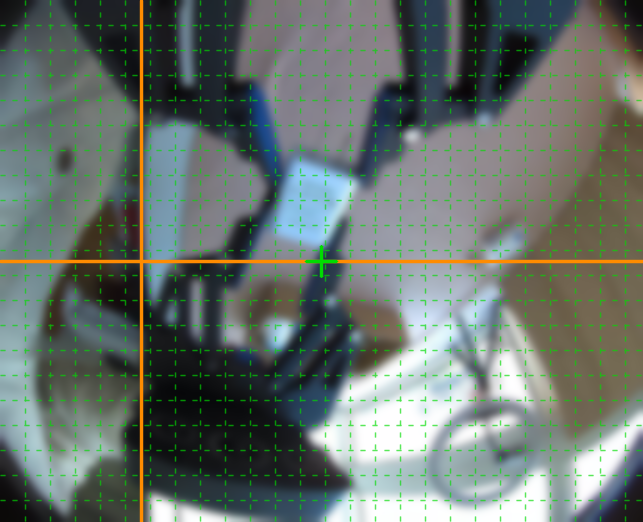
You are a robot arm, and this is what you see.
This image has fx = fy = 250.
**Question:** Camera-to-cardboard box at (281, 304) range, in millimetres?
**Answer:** 333

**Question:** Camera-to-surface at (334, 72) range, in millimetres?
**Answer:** 178

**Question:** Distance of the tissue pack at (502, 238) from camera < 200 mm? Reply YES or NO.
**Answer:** NO

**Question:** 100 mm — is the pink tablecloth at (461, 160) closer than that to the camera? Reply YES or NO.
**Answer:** NO

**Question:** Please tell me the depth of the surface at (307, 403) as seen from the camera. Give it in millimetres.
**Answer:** 123

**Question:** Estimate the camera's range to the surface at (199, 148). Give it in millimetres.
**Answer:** 214

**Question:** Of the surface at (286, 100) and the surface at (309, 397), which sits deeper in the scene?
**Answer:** surface at (286, 100)

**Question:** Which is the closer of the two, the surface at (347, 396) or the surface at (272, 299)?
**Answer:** surface at (272, 299)

